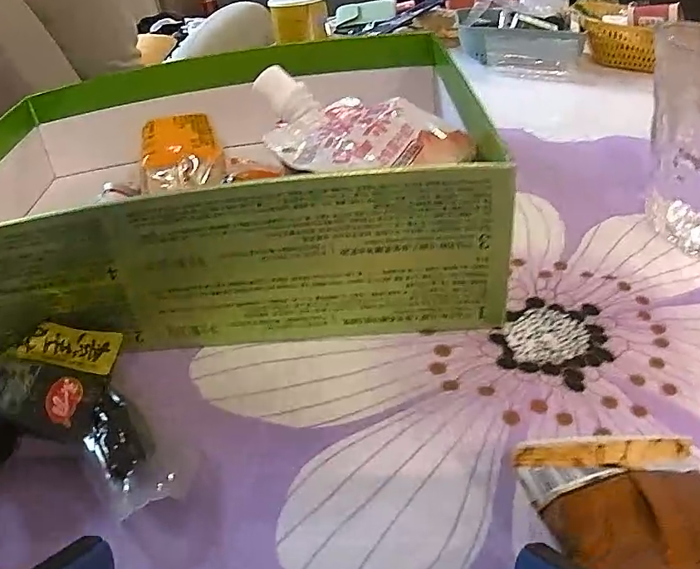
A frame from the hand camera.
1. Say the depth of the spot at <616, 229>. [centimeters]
around 28.3 centimeters
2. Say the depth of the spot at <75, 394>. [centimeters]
around 19.4 centimeters
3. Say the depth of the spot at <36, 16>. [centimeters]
around 50.5 centimeters
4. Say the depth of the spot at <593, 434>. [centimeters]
around 18.7 centimeters
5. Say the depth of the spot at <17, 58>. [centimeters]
around 47.0 centimeters
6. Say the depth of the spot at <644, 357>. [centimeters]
around 21.3 centimeters
